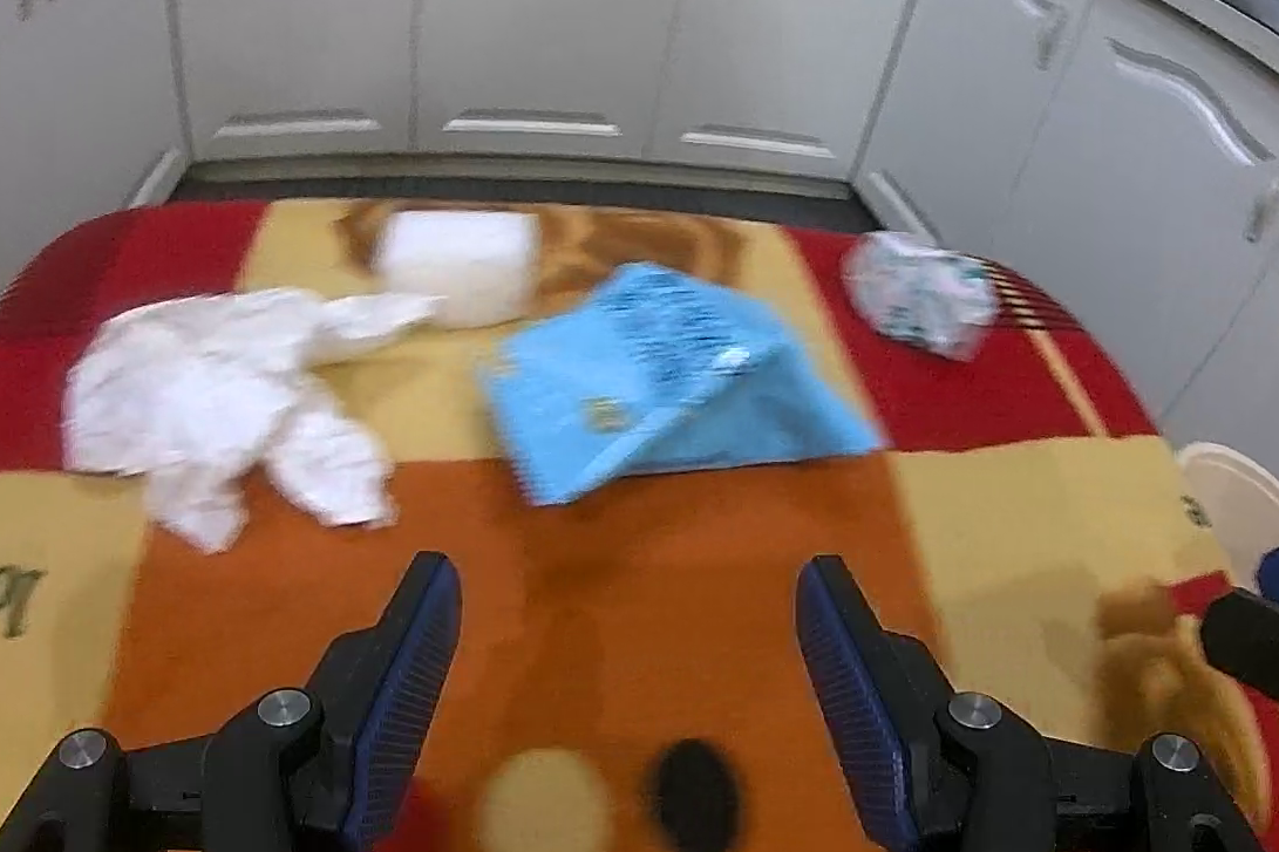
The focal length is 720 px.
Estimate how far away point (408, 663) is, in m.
0.089
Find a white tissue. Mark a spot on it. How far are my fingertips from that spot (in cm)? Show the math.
Where the fingertips would meet: pixel (625, 588), depth ~ 13.1 cm
White tissue: pixel (470, 258), depth ~ 25.8 cm
Forward = object depth - fingertip depth = 25.8 - 13.1 = 12.7 cm
Right of the fingertips ~ -5.7 cm
Down from the fingertips ~ -8.7 cm
Distance = sqrt(forward**2 + right**2 + down**2) = sqrt(12.7**2 + (-5.7)**2 + (-8.7)**2) = 16.4 cm
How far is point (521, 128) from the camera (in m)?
1.283
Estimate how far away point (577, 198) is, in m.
1.346
